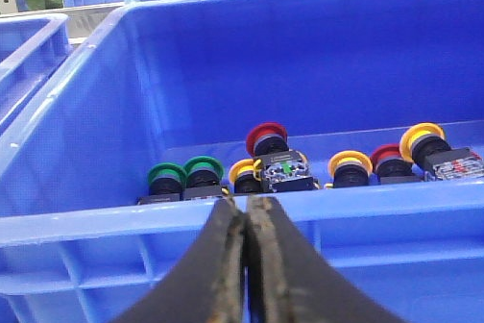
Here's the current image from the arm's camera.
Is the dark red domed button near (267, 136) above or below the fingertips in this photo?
The dark red domed button near (267, 136) appears above the fingertips in the photo.

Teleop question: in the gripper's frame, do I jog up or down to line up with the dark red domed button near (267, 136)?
Move down.

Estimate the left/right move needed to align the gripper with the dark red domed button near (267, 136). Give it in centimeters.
That's 2.4 cm to the right.

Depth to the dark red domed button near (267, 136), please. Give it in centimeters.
40.0 cm from the camera.

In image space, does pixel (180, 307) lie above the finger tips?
No.

